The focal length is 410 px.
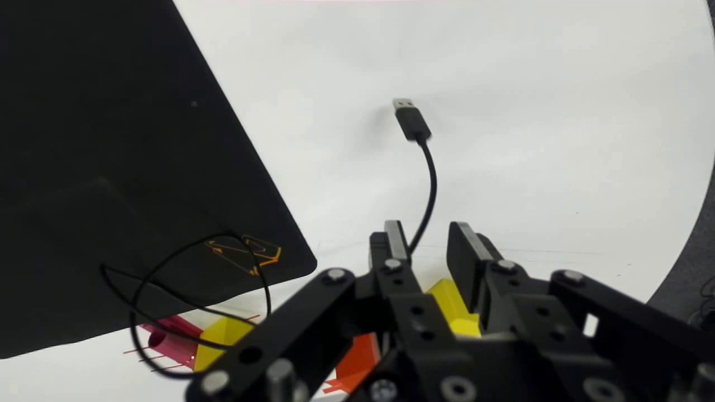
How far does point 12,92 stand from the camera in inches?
9.58

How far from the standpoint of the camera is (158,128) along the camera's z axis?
0.272 meters

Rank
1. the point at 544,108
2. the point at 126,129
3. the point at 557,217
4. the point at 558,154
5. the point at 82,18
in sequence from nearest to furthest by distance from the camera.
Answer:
1. the point at 82,18
2. the point at 126,129
3. the point at 544,108
4. the point at 558,154
5. the point at 557,217

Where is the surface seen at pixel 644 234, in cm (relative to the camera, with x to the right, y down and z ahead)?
(31.0, 3.4, 44.0)

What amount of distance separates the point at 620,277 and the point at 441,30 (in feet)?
1.344

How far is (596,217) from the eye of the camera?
40.9 cm

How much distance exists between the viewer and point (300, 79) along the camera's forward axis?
26.6 centimetres

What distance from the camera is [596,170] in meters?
0.363

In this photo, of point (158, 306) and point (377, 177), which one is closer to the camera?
point (377, 177)

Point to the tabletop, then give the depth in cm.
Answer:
(558, 139), 33.3 cm

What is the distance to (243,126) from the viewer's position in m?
0.283

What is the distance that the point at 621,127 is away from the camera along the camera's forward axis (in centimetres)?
33.3

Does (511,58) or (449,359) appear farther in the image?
(511,58)

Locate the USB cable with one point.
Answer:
(433, 178)

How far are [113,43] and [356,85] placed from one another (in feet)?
0.478

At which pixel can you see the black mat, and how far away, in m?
(139,139), 0.276 m

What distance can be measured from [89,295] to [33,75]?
0.718 feet

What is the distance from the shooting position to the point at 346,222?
0.364 metres

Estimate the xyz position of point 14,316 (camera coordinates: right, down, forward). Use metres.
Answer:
(-0.324, 0.107, 0.383)

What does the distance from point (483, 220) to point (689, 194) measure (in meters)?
0.210
